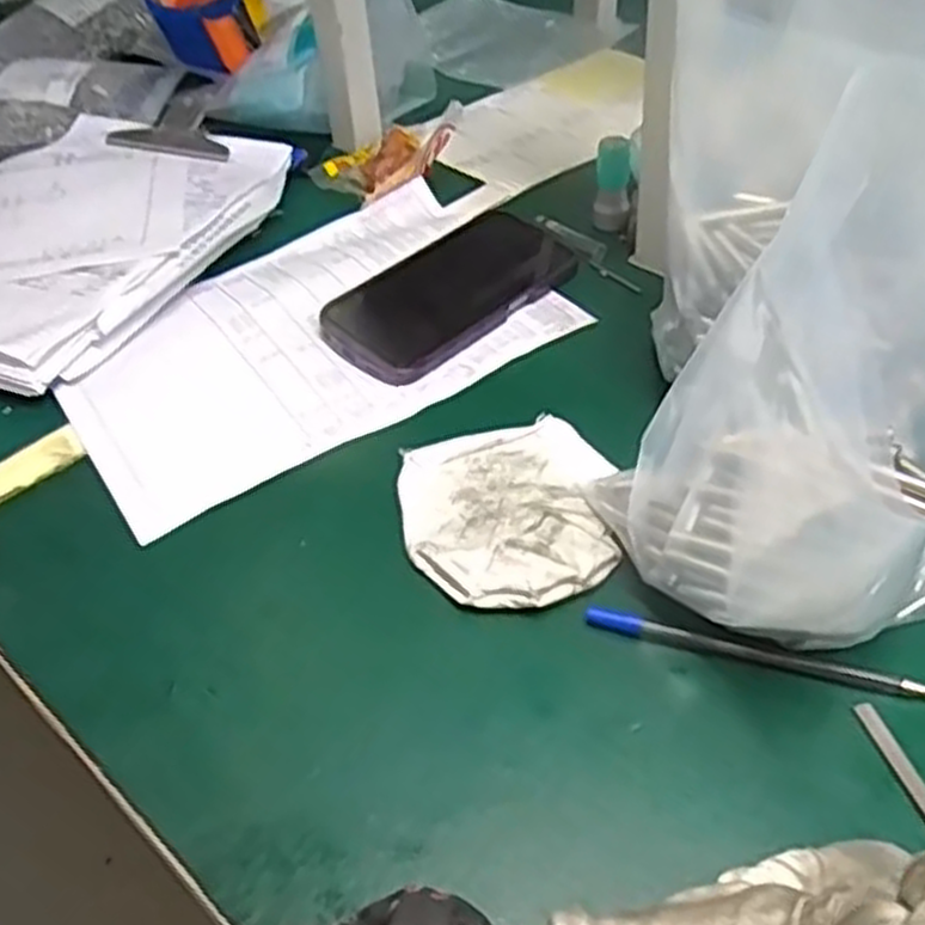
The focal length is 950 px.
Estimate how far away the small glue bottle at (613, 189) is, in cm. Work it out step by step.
Edges: (616, 135), (609, 232)
Real size across the view ≈ 6.6 cm
Size in the image = √((616 - 609)² + (232 - 135)²) = 97 px
Distance = focal length · real size / size in the image = 950 · 6.6 / 97 = 64.6 cm
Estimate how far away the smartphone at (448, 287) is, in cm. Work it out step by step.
Edges: (342, 358), (554, 237)
Real size across the view ≈ 15.3 cm
Size in the image = √((554 - 342)² + (358 - 237)²) = 244 px
Distance = focal length · real size / size in the image = 950 · 15.3 / 244 = 59.6 cm
